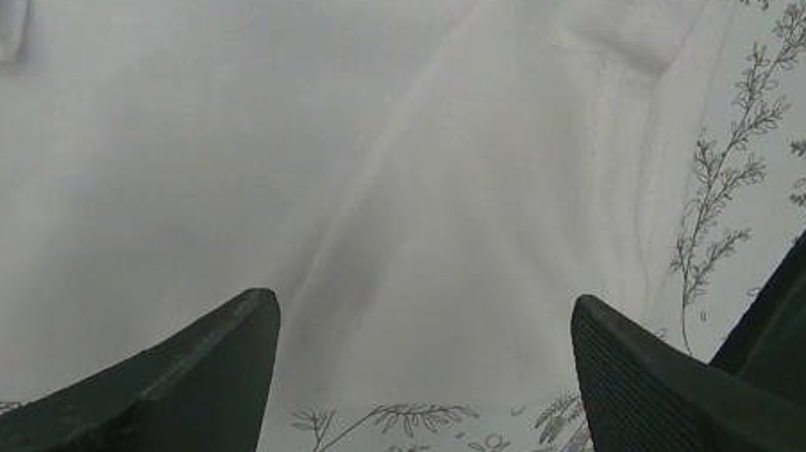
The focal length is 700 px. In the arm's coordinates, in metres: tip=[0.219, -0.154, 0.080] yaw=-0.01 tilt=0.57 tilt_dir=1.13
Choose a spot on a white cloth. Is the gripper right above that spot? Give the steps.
White cloth: at (370, 50)
Where the gripper would land: (364, 207)
Error right in the image ≈ 0.003 m
Error up in the image ≈ 0.046 m
Image right, in the arm's axes = (cos(yaw), sin(yaw)) = (cos(-0.01), sin(-0.01)) = (1.000, -0.010)
Image up, in the arm's axes = (-sin(yaw), cos(yaw)) = (0.010, 1.000)
Move = error right * image right + error up * image up = 0.003 * (1.000, -0.010) + 0.046 * (0.010, 1.000) = (0.003, 0.046) m
Goal = tip + move = (0.219, -0.154) + (0.003, 0.046) = (0.222, -0.108) m
Length of the move = sqrt(0.003^2 + 0.046^2) = 0.046 m
Lined up (within 0.02 m)? 0.046 >= 0.02, so no
